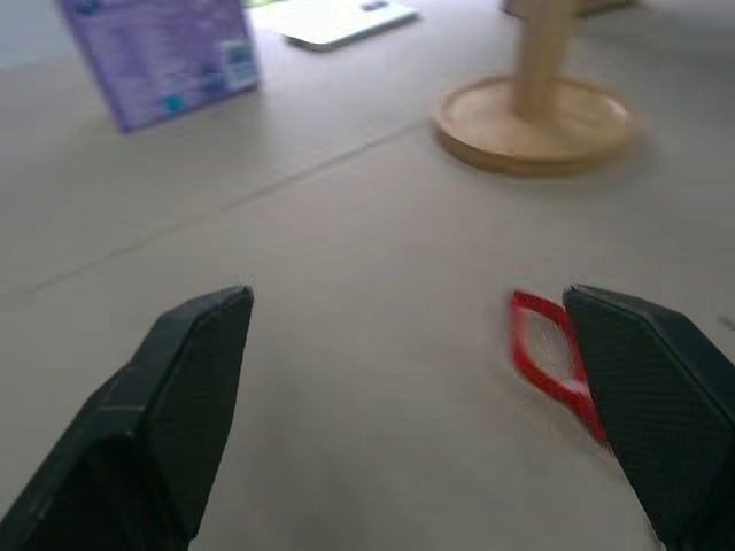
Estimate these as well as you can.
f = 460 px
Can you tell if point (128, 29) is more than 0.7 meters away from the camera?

No.

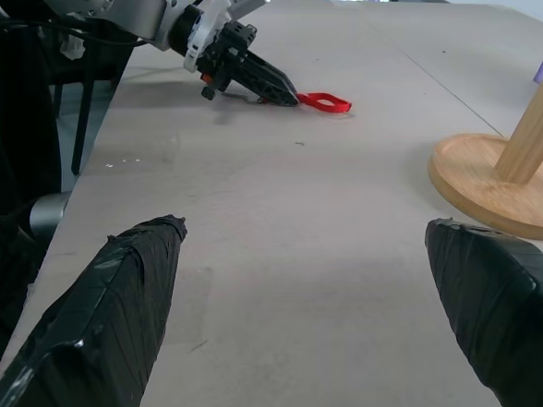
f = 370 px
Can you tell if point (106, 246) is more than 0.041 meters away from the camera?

Yes.

